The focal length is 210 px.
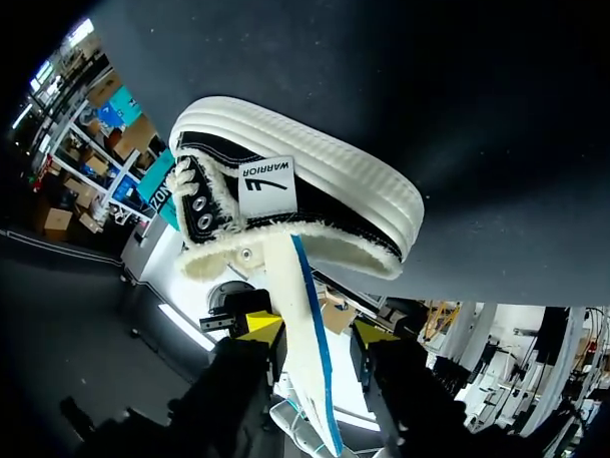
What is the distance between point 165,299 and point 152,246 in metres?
0.95

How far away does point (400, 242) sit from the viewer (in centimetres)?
11.6

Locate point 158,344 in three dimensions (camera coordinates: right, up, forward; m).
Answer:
(-2.477, -1.858, 2.484)

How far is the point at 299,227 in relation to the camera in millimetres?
115

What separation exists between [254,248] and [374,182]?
0.391 feet

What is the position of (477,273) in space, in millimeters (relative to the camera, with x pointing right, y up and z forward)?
(147, -36, 133)

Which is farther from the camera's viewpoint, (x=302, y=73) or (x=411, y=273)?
(x=411, y=273)

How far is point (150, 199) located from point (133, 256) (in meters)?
3.63

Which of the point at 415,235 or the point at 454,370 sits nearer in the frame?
the point at 415,235

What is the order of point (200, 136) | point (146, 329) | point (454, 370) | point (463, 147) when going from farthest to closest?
point (146, 329) > point (454, 370) > point (200, 136) > point (463, 147)

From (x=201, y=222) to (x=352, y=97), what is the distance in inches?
4.44

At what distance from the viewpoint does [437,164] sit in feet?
0.29

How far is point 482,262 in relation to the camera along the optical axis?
11.7cm

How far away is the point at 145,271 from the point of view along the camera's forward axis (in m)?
2.89

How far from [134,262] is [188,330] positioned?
157.2 cm

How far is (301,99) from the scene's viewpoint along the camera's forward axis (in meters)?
0.11

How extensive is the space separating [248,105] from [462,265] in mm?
214

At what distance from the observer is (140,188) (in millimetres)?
429

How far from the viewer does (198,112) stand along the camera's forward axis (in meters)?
0.14

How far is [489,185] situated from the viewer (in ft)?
0.23

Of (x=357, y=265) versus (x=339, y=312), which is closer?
(x=357, y=265)

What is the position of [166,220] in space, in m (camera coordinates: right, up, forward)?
(-0.317, 0.022, 0.407)

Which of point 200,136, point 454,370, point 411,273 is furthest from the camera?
point 454,370
